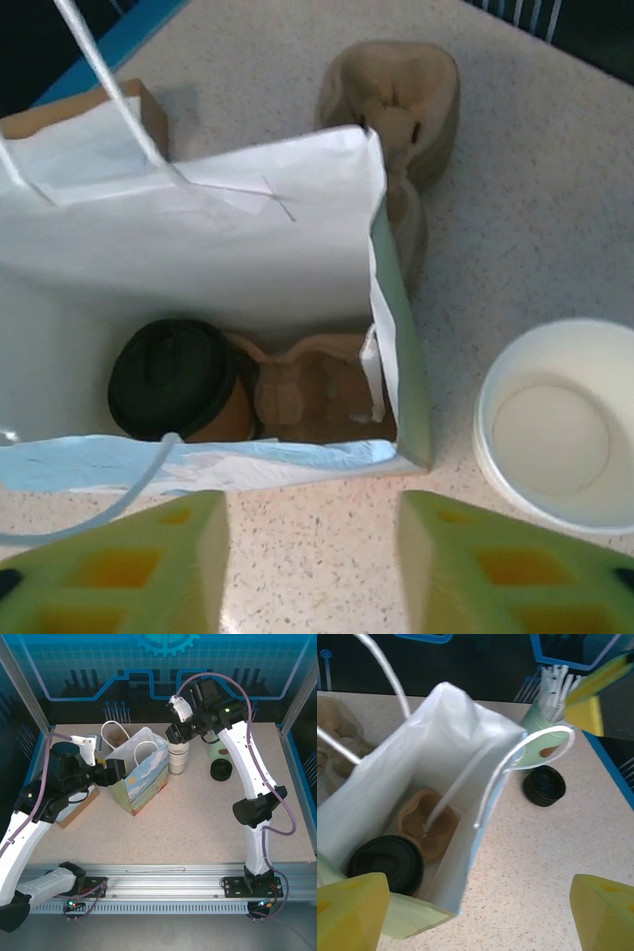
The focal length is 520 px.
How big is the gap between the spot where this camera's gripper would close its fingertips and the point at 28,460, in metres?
0.143

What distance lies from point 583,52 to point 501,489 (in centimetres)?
42.0

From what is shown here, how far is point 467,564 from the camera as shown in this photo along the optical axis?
64 millimetres

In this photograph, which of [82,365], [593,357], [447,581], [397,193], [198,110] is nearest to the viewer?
[447,581]

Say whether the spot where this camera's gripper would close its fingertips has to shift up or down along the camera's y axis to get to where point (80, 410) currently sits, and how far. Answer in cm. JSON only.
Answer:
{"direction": "down", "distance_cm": 2.2}

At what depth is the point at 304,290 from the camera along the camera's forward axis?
1.059ft

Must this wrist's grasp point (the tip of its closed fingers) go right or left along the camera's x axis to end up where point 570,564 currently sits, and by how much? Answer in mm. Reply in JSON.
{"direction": "right", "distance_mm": 32}

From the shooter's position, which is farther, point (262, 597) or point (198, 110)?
point (198, 110)

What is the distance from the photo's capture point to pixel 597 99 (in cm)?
45.3

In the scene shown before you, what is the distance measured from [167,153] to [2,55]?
9.45 inches

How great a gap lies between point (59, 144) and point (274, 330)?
1.129 ft

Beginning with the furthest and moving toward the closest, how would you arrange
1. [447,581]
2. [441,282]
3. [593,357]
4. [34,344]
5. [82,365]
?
[441,282]
[82,365]
[34,344]
[593,357]
[447,581]

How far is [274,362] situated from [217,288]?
0.086m

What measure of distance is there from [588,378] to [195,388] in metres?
0.223

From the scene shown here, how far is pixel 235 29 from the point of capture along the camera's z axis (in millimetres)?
581

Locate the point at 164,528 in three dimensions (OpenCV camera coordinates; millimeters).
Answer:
(-22, 31, 74)

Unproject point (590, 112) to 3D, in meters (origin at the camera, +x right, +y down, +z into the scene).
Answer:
(0.236, -0.177, 0.451)

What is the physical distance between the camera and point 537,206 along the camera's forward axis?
43.6cm

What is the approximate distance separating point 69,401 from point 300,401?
0.155 m

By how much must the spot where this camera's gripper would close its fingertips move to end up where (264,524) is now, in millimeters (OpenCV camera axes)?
(-41, 130, 314)

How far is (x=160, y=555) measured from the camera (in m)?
0.066

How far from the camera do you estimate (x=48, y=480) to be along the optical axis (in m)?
0.207

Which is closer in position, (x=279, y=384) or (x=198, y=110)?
(x=279, y=384)

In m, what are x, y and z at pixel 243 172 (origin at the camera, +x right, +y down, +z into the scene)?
(-0.028, -0.055, 0.197)

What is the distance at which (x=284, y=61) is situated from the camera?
1.802ft

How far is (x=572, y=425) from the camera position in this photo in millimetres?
294

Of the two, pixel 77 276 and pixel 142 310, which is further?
pixel 142 310
